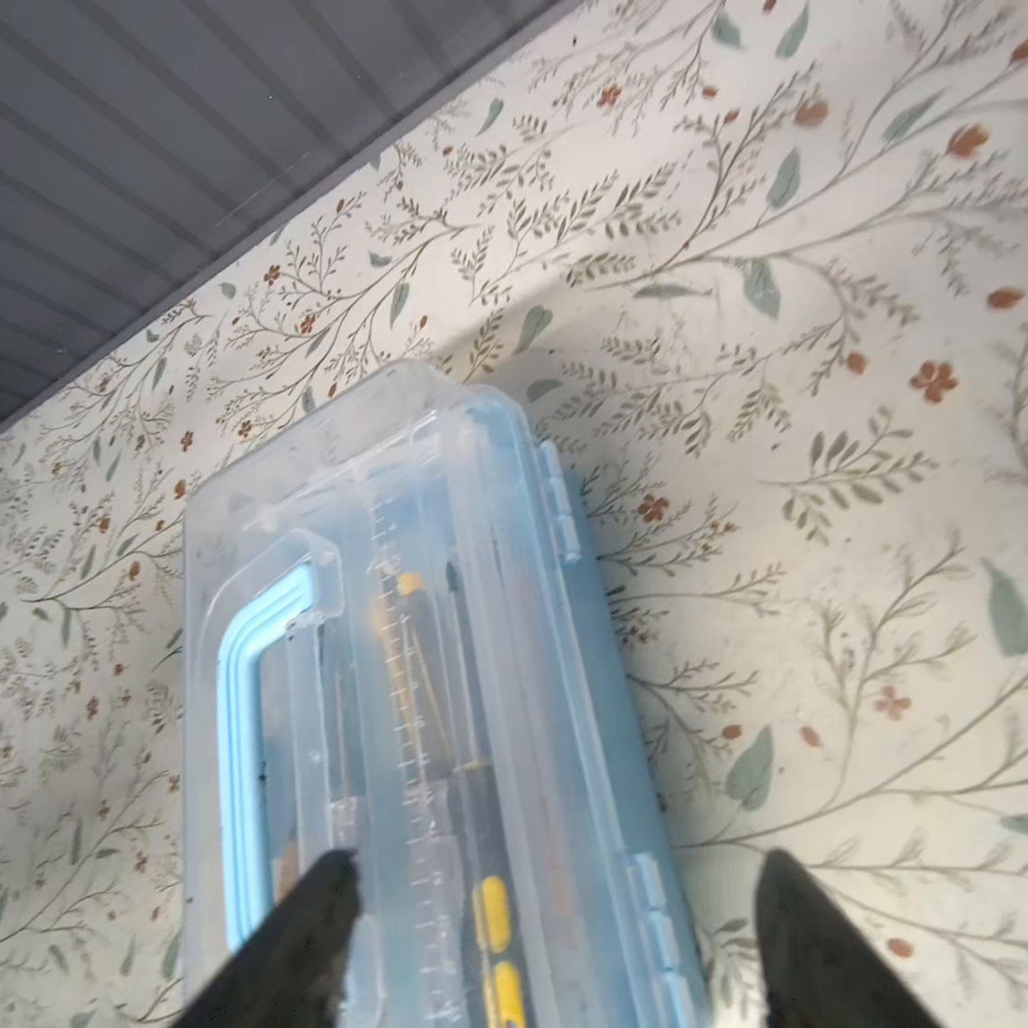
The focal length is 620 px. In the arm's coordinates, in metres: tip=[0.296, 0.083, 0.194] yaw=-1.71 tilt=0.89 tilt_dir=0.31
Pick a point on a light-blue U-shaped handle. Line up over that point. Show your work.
Light-blue U-shaped handle: pixel (287, 600)
Spot straight below the gripper: (766, 798)
Gap right in the picture ≈ -0.164 m
Gap up in the picture ≈ 0.074 m
Picture right, in the arm's axes = (cos(yaw), sin(yaw)) = (cos(-1.71), sin(-1.71)) = (-0.139, -0.990)
Picture up, in the arm's axes = (-sin(yaw), cos(yaw)) = (0.990, -0.139)
Move = gap right × picture right + gap up × picture up = -0.164 × (-0.139, -0.990) + 0.074 × (0.990, -0.139) = (0.096, 0.152) m
Goal = tip + move = (0.296, 0.083) + (0.096, 0.152) = (0.392, 0.235) m
Length of the move = √(0.096² + 0.152²) = 0.180 m
Lined up already (within 0.02 m)? 0.180 ≥ 0.02, so no
